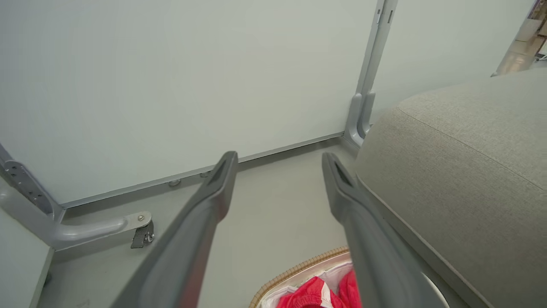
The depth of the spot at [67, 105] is 41.3cm.
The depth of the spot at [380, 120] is 50.8cm.
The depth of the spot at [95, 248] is 51.4cm.
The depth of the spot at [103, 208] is 61.3cm.
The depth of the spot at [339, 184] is 8.3cm.
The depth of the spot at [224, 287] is 46.1cm.
